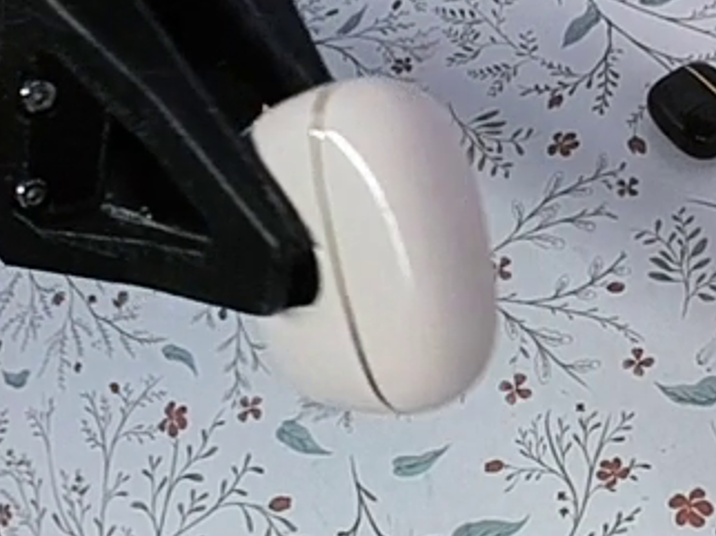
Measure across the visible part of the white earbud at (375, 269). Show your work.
Real span ≈ 5.0 cm
Edges: (367, 81), (382, 410)
Span in the image = √((382 − 367)² + (410 − 81)²) = 329 px
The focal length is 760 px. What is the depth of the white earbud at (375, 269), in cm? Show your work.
Distance from the camera = focal length × real span ÷ span in the image = 760 × 5.0 ÷ 329 = 11.6 cm
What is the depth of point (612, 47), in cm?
41.9
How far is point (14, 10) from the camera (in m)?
0.124
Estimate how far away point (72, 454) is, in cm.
38.2
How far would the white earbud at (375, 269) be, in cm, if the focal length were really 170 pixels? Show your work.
Distance from the camera = focal length × real span ÷ span in the image = 170 × 5.0 ÷ 329 = 2.6 cm
